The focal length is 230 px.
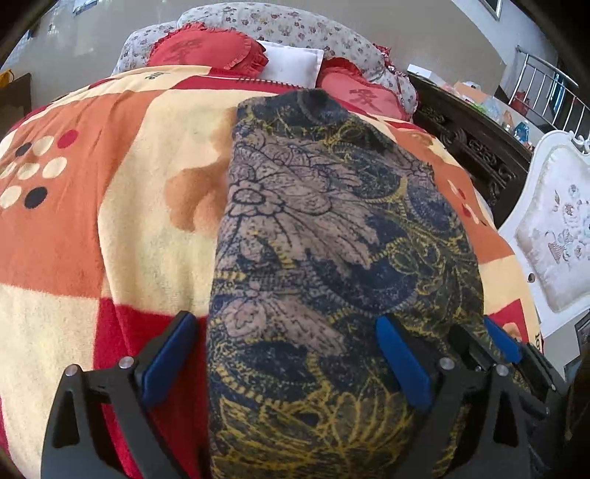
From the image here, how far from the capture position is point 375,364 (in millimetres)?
88

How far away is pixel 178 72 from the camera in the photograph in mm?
285

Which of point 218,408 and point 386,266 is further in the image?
point 386,266

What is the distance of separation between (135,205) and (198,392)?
123mm

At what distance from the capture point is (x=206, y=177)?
15.4cm

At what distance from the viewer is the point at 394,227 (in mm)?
140

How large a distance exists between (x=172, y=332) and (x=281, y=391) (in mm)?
51

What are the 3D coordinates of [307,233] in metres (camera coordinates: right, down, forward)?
(0.011, -0.009, 0.114)

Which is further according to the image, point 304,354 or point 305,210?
point 305,210

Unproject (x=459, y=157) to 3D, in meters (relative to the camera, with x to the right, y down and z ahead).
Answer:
(0.904, -0.490, 0.837)

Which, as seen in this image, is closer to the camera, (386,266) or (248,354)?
(248,354)

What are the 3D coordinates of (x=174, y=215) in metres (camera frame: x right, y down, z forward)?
(-0.071, -0.023, 0.133)

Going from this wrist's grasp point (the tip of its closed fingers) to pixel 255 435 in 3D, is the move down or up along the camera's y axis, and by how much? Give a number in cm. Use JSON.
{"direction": "down", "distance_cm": 2.9}

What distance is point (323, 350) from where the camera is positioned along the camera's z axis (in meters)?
0.085

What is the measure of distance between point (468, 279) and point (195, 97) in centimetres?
31.6

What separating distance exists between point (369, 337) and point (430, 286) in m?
0.061

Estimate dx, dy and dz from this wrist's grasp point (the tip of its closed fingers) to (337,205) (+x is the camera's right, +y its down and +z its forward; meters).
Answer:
(0.033, -0.064, 0.008)

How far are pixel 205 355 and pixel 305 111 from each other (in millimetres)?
198

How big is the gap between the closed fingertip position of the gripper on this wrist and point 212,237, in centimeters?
6.2

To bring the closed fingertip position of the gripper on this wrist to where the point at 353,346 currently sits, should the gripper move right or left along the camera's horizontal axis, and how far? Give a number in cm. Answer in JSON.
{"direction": "right", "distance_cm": 3.1}

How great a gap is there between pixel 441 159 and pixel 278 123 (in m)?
0.417

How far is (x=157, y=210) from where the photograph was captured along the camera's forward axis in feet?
0.430

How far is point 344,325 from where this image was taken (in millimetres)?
96

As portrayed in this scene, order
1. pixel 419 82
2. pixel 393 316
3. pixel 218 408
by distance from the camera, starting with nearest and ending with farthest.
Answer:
1. pixel 218 408
2. pixel 393 316
3. pixel 419 82

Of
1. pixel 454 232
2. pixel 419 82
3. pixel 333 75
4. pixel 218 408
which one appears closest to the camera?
pixel 218 408

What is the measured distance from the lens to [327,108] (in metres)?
0.175

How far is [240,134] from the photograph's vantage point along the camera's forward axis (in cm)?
16.1
